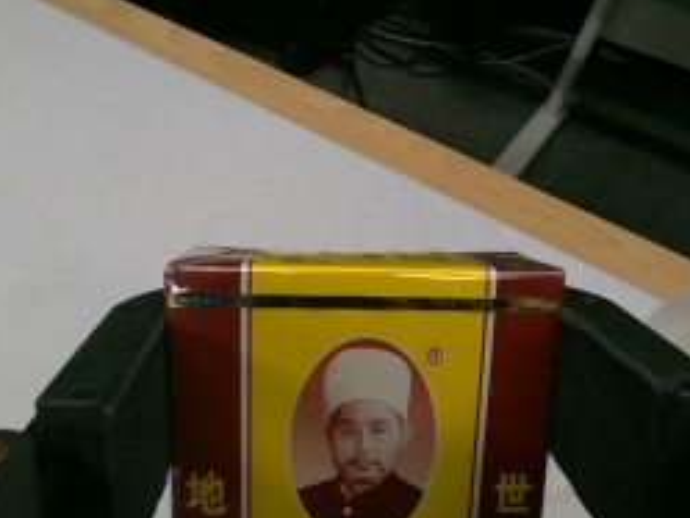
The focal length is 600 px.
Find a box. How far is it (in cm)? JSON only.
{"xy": [361, 361], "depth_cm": 8.7}
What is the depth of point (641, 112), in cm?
170.9
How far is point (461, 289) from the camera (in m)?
0.09
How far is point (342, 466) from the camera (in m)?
0.09
